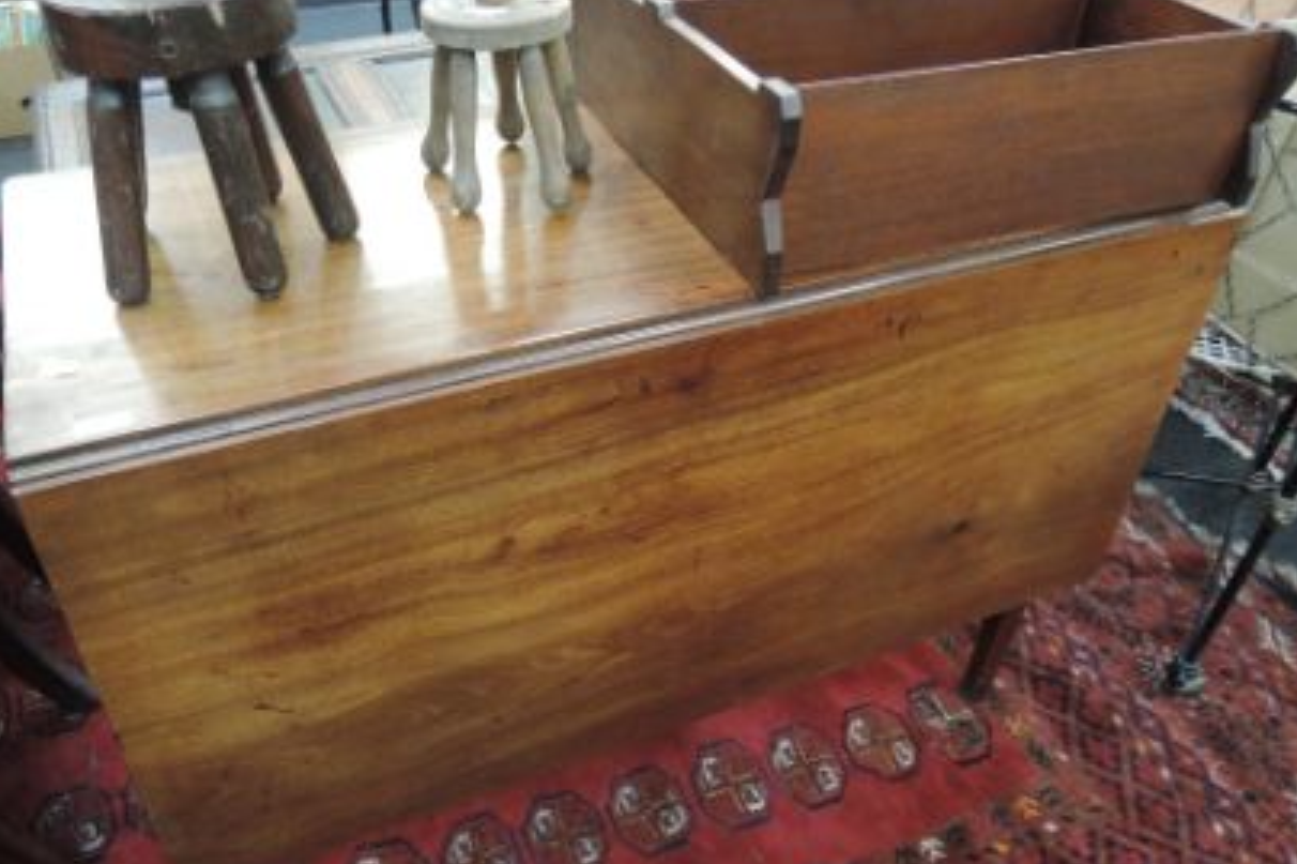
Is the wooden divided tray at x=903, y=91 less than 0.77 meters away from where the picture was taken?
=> nope
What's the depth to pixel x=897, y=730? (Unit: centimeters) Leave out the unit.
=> 187.1
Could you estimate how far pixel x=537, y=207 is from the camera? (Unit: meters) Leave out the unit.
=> 1.315
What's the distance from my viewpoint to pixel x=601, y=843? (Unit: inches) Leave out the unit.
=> 68.4
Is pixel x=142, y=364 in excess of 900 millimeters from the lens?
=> yep
